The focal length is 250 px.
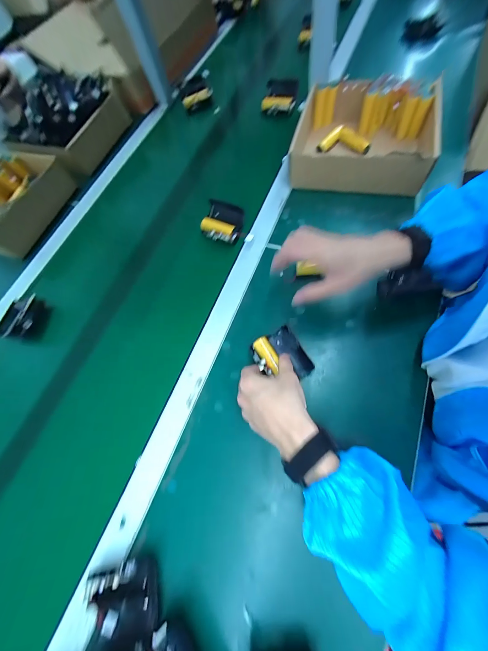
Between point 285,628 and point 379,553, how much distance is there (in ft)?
0.656

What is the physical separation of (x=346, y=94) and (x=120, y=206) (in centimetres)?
57.7

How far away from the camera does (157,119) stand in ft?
2.487

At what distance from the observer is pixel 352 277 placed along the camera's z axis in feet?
1.014

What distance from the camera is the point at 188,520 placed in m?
0.329

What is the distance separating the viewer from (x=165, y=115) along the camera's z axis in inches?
28.81

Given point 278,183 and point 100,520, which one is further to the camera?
point 278,183

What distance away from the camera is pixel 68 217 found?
2.034 ft

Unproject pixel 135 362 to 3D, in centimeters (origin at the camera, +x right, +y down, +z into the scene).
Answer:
(-21.7, 7.5, 50.7)

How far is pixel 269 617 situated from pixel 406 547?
215 mm

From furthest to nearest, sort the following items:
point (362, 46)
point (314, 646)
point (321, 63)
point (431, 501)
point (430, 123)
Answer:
point (362, 46), point (321, 63), point (430, 123), point (431, 501), point (314, 646)

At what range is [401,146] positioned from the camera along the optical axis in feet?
1.779

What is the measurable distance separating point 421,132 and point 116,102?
0.708 metres

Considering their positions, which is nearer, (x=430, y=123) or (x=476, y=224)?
(x=476, y=224)

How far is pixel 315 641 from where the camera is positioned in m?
0.274

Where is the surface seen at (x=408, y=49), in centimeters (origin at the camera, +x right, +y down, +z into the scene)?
(41.7, -69.9, 64.2)

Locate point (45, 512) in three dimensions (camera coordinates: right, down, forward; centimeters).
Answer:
(-31.0, 29.2, 39.5)

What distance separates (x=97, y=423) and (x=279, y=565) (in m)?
0.374

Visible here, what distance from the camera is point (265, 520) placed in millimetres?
319

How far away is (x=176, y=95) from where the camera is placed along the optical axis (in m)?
0.750

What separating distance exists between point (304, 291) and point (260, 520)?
0.975 feet

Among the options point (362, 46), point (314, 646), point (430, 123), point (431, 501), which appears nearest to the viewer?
point (314, 646)
